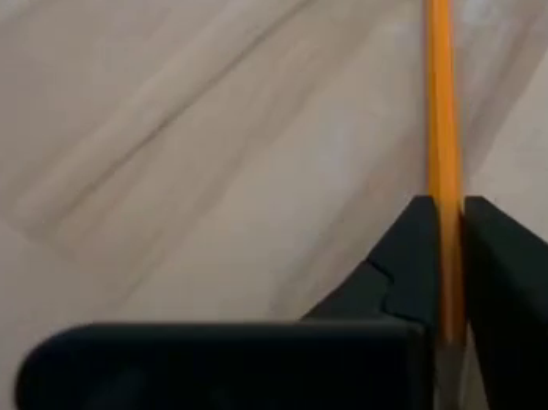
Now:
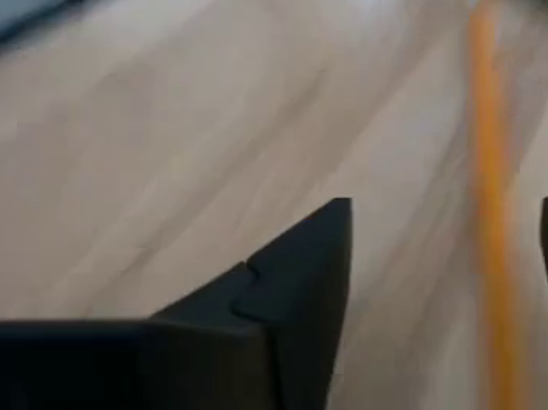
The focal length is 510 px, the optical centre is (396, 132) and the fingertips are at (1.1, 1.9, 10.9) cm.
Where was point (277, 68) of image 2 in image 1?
out of view
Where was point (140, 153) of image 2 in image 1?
[149, 32]
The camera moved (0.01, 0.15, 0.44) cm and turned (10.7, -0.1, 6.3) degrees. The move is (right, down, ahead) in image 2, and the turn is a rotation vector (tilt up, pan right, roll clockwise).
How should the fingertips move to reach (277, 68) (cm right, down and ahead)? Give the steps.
Match in image 1: out of view, so can't triangulate
Depth by eye ≈ 17.5 cm
Right of the camera = (x - centre x) × depth / focal length = (277 - 396) × 17.5 / 510 = -4.1 cm
Down from the camera = (y - centre y) × depth / focal length = (68 - 132) × 17.5 / 510 = -2.2 cm
Offset = (right, down, depth) - fingertips = (-4.1, -2.2, 17.5) - (1.1, 1.9, 10.9) = (-5.2, -4.1, 6.6) cm
Between the fingers? no
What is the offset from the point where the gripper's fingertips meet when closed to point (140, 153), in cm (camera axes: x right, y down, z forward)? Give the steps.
Match in image 1: (149, 32)
Lens distortion: small
With the camera's turn undone = (149, 32) rotated by (-10.7, 0.1, -6.3) degrees = (149, 155)
Shift in x = 149 - 140 = 9 px, too small to triangulate
Depth by eye ≈ 14.5 cm
Right of the camera = (x - centre x) × depth / focal length = (140 - 396) × 14.5 / 510 = -7.3 cm
Down from the camera = (y - centre y) × depth / focal length = (153 - 132) × 14.5 / 510 = 0.6 cm
Offset = (right, down, depth) - fingertips = (-7.3, 0.6, 14.5) - (1.1, 1.9, 10.9) = (-8.4, -1.3, 3.6) cm
Between the fingers? no
